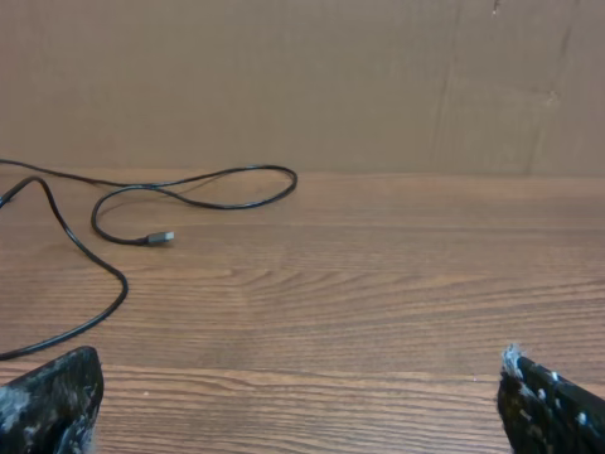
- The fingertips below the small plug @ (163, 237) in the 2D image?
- yes
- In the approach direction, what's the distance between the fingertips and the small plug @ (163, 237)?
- about 31.3 centimeters
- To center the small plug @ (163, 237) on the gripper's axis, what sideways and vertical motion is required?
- 15.1 centimeters to the left, 12.8 centimeters down
